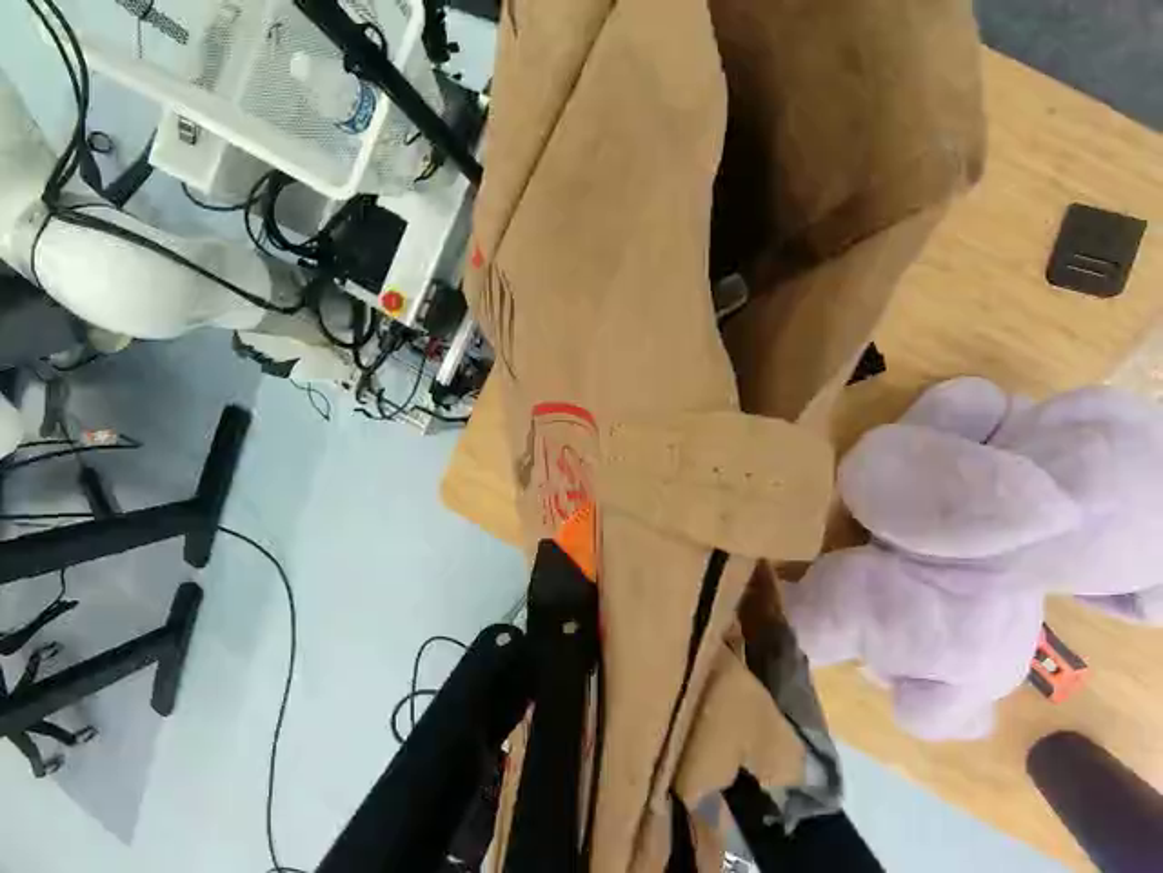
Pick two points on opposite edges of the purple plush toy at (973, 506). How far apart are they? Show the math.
Real size ≈ 29.5 cm
Endpoints: (973, 379), (973, 737)
Apparent size = 737 - 379 = 358 px
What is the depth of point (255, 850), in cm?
154.9
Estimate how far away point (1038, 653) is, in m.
0.383
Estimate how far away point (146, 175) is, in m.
1.215
